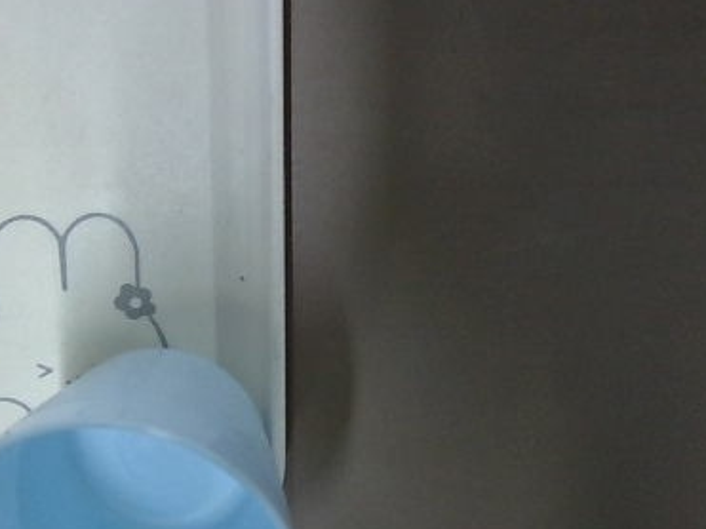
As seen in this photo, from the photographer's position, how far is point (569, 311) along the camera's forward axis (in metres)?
0.24

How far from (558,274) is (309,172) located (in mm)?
72

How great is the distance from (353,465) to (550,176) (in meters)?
0.10

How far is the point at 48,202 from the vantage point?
8.91 inches

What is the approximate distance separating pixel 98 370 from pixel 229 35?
9.1 cm

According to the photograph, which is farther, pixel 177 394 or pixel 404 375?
pixel 404 375

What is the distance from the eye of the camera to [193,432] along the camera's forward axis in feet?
0.53

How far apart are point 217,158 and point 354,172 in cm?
3.6

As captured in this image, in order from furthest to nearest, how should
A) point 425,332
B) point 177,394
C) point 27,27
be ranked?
point 425,332
point 27,27
point 177,394

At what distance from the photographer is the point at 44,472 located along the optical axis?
217mm

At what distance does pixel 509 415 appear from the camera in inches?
9.76

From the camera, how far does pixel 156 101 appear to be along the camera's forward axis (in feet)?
0.73

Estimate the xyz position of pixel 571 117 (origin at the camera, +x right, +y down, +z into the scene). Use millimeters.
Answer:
(56, -38, 234)

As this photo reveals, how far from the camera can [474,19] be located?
8.95 inches

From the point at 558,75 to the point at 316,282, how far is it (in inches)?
3.20

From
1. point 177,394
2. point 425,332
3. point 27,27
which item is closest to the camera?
point 177,394

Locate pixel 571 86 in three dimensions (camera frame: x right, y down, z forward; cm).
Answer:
(5.5, -4.5, 23.2)

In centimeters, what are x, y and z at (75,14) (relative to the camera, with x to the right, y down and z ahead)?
(-6.9, -6.3, 21.8)

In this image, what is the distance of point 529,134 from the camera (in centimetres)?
23.4

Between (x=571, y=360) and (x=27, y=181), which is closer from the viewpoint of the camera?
(x=27, y=181)

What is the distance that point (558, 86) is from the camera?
232 millimetres

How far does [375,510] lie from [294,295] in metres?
0.07
